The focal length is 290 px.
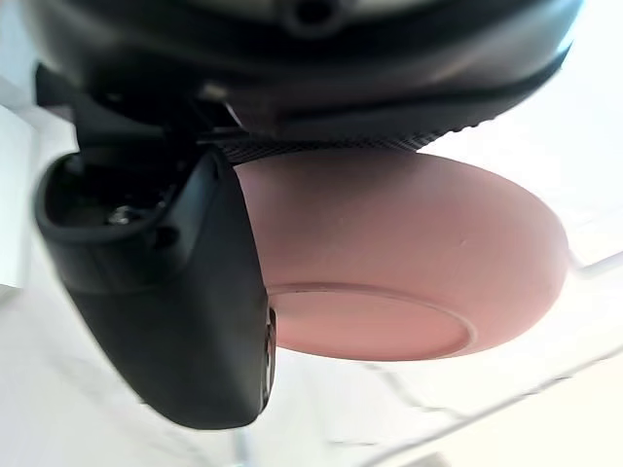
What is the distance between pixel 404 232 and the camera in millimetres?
82

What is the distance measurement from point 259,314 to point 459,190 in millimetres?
66

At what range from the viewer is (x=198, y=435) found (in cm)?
61.8

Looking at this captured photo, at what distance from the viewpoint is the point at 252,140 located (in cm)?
6.5

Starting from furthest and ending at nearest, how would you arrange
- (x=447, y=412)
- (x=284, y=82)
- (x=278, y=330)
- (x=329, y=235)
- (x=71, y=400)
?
(x=71, y=400)
(x=447, y=412)
(x=278, y=330)
(x=329, y=235)
(x=284, y=82)

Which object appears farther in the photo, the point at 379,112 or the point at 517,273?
the point at 517,273

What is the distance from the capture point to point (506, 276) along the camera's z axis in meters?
0.094

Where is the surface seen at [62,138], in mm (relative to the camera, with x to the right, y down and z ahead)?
(-632, -252, 730)

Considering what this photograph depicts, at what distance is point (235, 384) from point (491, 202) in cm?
8.4

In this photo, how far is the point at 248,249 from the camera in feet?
0.228

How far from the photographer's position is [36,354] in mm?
717

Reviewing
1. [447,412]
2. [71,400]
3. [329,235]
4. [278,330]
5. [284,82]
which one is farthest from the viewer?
[71,400]

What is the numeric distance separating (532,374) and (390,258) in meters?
0.616

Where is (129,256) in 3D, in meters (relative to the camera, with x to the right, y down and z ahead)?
(-0.028, 0.003, 0.044)

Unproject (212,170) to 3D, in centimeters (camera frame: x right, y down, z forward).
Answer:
(-2.0, -1.3, 5.7)

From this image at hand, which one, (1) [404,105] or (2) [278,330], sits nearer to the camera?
(1) [404,105]

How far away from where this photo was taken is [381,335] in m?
0.172

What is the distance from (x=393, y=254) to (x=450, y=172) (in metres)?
0.028

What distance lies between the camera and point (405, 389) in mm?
562

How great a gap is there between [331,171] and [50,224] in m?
0.062

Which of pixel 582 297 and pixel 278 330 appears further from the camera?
pixel 582 297

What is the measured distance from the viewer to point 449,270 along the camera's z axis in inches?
3.42
